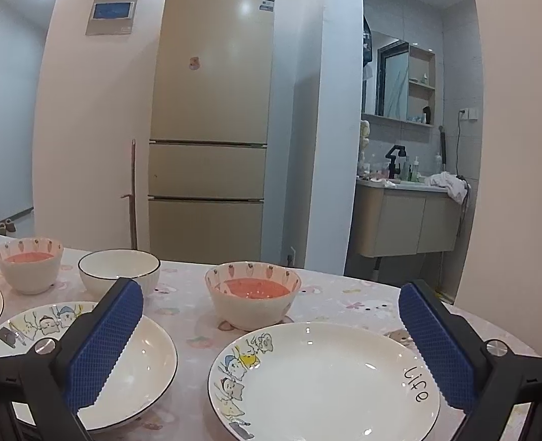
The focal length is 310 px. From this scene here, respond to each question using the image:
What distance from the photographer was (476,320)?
383mm

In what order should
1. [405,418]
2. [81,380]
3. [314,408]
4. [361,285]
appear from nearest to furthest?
[81,380]
[405,418]
[314,408]
[361,285]

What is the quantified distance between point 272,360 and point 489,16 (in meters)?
0.745

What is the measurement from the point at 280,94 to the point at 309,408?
180.1 centimetres

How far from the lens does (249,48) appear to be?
1.223m

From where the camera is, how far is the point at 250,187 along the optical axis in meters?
1.367

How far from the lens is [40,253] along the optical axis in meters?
0.403

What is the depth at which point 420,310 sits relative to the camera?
0.092 metres

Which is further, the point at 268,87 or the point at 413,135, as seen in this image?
the point at 413,135

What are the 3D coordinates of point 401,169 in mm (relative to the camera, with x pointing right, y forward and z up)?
(904, 1987, 334)

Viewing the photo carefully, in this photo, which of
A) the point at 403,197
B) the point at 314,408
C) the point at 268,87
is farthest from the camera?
the point at 403,197

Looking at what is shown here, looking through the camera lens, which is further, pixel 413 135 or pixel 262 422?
pixel 413 135

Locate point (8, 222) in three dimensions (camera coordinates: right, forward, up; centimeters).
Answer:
(-283.8, 247.4, -10.9)

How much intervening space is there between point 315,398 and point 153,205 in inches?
47.40

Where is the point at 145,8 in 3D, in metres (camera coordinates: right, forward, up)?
(-0.789, 1.472, 1.285)

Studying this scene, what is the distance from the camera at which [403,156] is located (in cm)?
184.5

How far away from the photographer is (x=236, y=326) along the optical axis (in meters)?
0.366

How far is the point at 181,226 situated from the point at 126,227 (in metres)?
0.620

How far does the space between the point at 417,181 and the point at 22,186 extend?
13.592 feet

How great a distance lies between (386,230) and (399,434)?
155.9cm

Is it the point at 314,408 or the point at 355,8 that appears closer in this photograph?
the point at 314,408

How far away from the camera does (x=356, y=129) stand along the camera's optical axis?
1486 mm

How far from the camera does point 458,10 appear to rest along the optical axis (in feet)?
5.515
